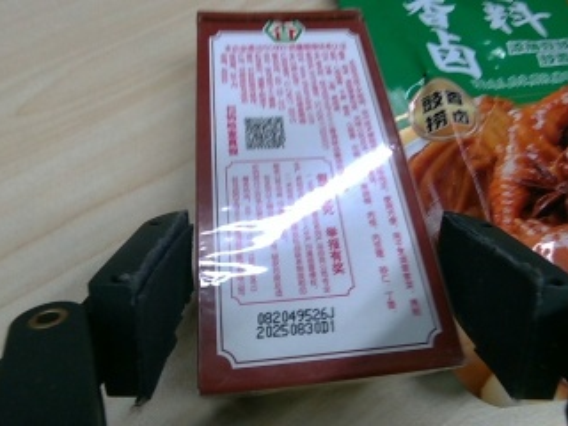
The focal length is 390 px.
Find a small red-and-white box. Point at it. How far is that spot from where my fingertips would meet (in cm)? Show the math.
Where the fingertips would meet: pixel (315, 235), depth ≈ 11.2 cm
Small red-and-white box: pixel (307, 187), depth ≈ 10.0 cm
Ahead = object depth - fingertip depth = 10.0 - 11.2 = -1.2 cm
Right of the fingertips ≈ -0.3 cm
Down from the fingertips ≈ -1.3 cm
Straight-line distance = √(ahead² + right² + down²) = √((-1.2)² + (-0.3)² + (-1.3)²) = 1.8 cm
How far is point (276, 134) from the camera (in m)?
0.107
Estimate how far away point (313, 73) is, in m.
0.119
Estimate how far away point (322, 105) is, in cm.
11.3
